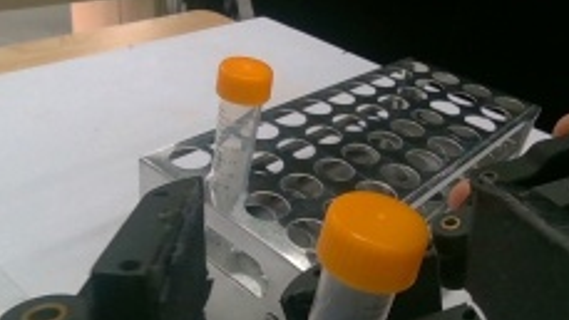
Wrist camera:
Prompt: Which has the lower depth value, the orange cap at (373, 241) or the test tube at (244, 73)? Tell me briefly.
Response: The closer one is the orange cap.

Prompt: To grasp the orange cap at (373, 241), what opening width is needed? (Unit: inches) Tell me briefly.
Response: roughly 0.8 in

